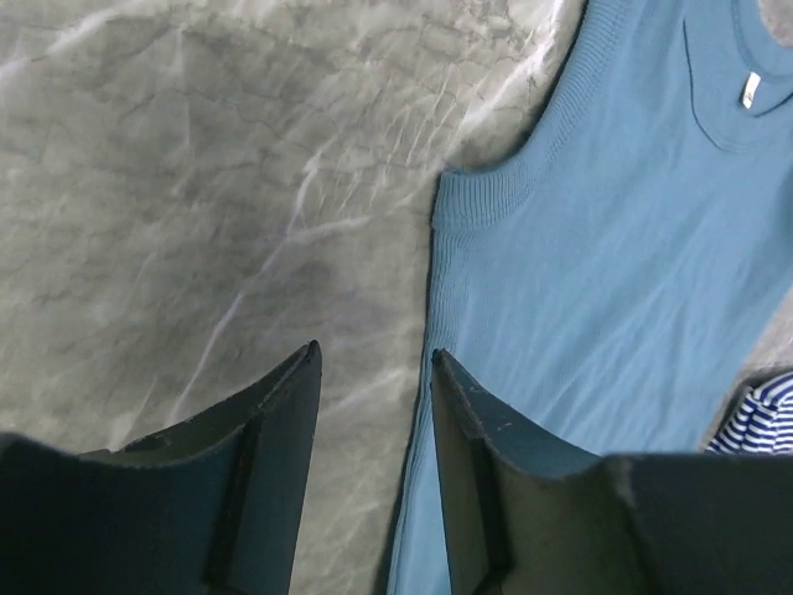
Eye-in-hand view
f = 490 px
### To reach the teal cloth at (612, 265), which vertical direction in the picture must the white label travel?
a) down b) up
a

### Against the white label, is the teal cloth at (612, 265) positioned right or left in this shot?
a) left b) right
a

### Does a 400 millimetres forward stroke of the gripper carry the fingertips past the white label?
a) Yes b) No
a

